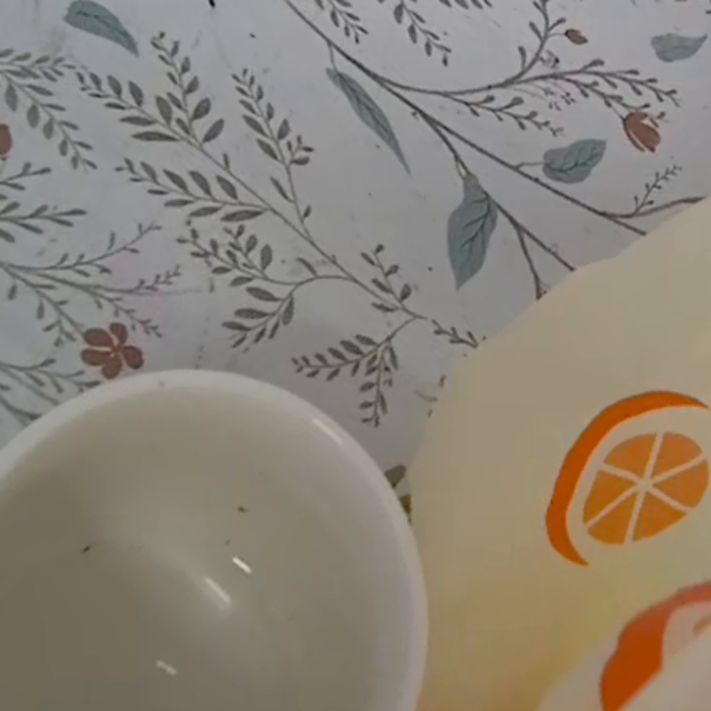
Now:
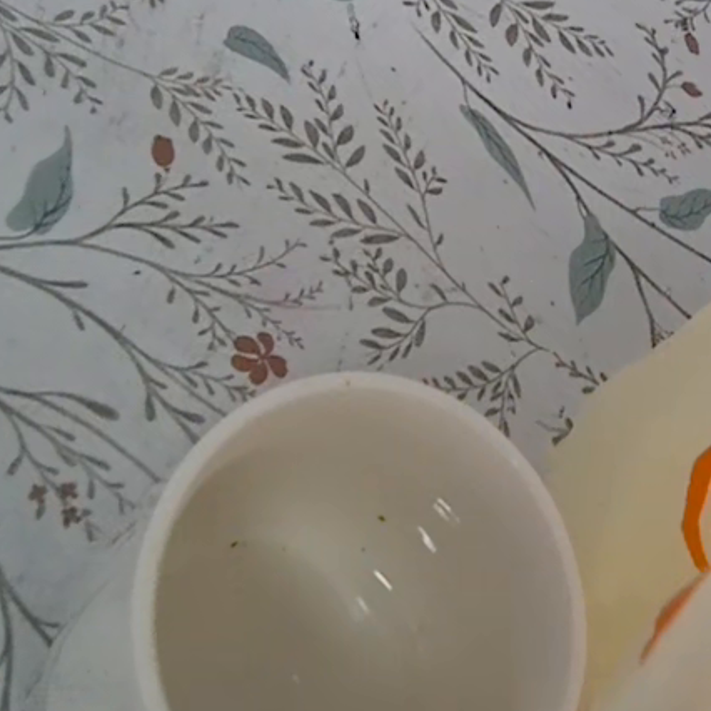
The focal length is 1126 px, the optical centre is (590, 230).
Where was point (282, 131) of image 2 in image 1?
[132, 108]
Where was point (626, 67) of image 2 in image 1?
[506, 17]
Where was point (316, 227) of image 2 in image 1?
[171, 208]
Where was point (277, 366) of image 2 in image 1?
[132, 357]
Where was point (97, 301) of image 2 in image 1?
out of view
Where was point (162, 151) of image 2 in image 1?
out of view
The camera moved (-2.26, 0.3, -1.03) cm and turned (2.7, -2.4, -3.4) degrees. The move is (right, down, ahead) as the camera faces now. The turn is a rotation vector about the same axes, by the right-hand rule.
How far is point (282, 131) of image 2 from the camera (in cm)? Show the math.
Match in image 1: (132, 108)
Lens distortion: small, but non-square pixels can throw off triangulation
Depth by eye ≈ 33.6 cm
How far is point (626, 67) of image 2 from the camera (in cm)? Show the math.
Match in image 1: (506, 17)
Lens distortion: small, but non-square pixels can throw off triangulation
Depth by eye ≈ 42.0 cm
